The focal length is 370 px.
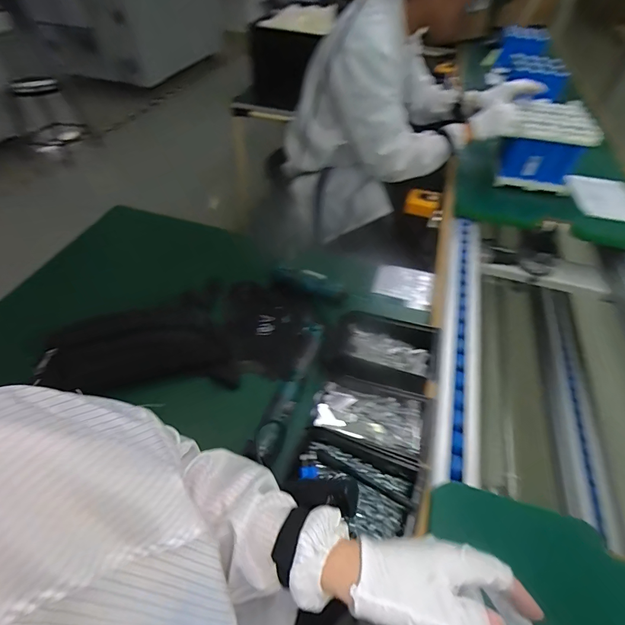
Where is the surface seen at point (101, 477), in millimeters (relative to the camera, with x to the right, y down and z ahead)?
(-120, 93, 211)

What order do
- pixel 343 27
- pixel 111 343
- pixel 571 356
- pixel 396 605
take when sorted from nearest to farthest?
pixel 396 605 → pixel 111 343 → pixel 343 27 → pixel 571 356

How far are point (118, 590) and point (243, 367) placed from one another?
17.28 inches

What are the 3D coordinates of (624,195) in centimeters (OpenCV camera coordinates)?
(80.8, -30.3, 96.4)

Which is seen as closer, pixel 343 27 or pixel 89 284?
pixel 343 27

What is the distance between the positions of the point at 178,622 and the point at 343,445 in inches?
12.36

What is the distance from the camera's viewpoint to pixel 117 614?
197 millimetres

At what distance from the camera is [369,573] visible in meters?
0.280

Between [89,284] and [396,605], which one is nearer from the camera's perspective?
[396,605]

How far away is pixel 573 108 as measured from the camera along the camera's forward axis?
99.1 cm

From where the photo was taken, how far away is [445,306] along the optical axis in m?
0.722

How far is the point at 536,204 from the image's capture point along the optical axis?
3.348 ft

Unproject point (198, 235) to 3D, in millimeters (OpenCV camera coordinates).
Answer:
(-294, -199, 966)

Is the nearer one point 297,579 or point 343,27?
point 297,579

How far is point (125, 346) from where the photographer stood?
59.2 centimetres

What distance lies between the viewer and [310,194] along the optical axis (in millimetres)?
1169

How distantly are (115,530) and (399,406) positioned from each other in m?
0.414

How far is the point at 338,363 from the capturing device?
2.045 ft

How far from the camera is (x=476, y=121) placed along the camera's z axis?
3.050ft

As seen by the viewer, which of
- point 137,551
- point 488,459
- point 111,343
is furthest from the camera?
point 488,459

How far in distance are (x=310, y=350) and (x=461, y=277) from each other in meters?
0.388

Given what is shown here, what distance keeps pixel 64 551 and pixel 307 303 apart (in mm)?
571

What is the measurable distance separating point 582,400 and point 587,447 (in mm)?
146
